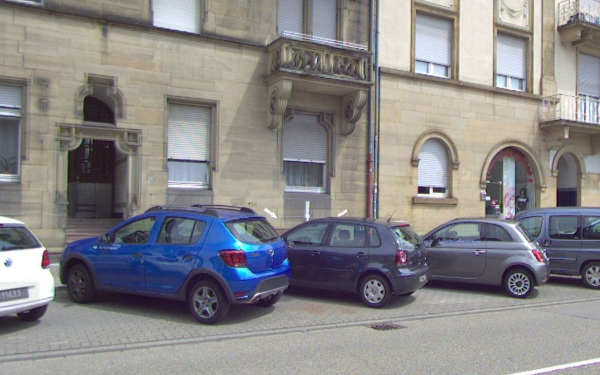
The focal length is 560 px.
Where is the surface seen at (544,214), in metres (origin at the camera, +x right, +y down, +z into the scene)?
(5.74, 0.61, 12.76)

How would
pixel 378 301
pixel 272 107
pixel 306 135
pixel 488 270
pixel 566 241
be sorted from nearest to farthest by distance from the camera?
1. pixel 378 301
2. pixel 488 270
3. pixel 566 241
4. pixel 272 107
5. pixel 306 135

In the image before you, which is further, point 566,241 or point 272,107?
point 272,107

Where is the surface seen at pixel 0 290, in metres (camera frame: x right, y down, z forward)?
(-3.76, 1.25, 7.44)

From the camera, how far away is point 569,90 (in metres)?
20.7

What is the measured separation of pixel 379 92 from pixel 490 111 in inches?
180

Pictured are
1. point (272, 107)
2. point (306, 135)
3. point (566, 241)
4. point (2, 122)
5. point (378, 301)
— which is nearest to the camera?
point (378, 301)

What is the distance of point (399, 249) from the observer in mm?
9706

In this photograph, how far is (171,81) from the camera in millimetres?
14151

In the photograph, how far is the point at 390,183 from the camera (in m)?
16.9

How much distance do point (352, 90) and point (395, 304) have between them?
24.2 ft

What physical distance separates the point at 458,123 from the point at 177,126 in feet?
29.7

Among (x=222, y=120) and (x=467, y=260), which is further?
(x=222, y=120)

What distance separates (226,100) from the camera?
48.3 ft

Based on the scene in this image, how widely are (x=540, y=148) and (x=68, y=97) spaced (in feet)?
50.7

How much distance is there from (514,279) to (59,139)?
1030cm

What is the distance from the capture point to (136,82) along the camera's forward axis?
13.8 metres

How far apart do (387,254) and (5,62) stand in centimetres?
910

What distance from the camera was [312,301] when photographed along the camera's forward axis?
32.1ft

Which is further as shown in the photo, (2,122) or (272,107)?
(272,107)

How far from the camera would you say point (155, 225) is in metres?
8.80

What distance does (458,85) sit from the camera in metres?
18.3

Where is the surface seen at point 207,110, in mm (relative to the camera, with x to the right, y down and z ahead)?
(-2338, -1885, 14756)
